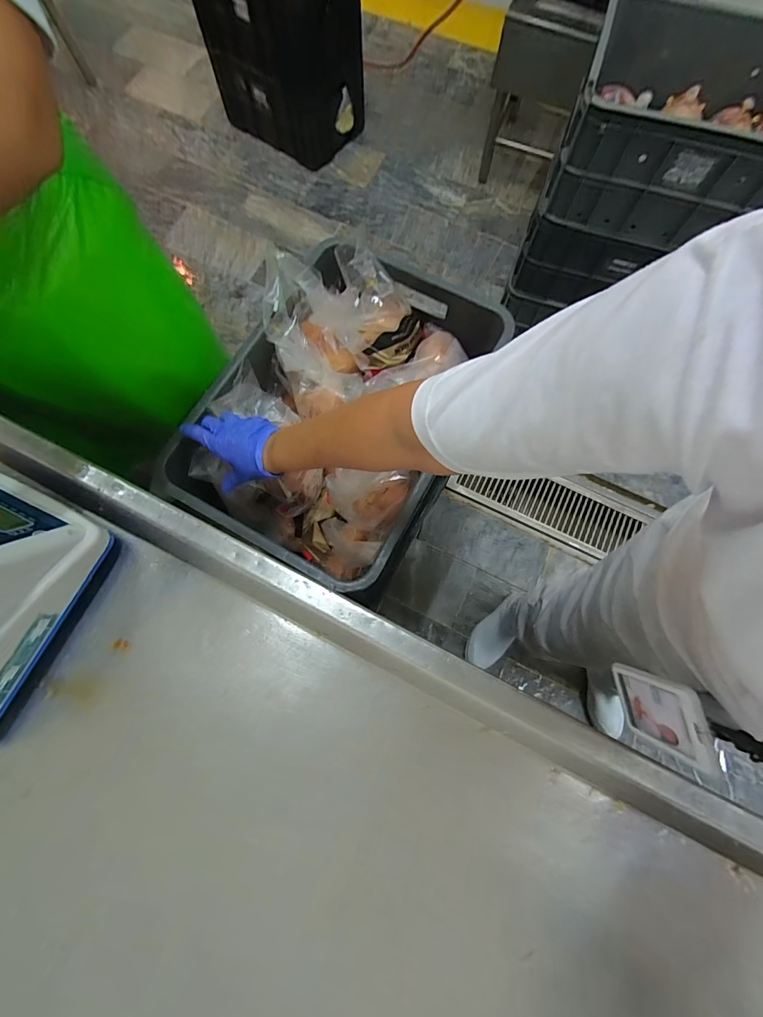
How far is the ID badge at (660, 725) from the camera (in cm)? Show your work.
Opposite edges: (613, 666), (716, 774)
Real size: about 13.0 cm
Size in the image = sqrt((716 - 613)^2 + (774 - 666)^2) = 149 px
Focal length: about 410 px
Depth = focal length * real size / size in the image = 410 * 13.0 / 149 = 35.8 cm
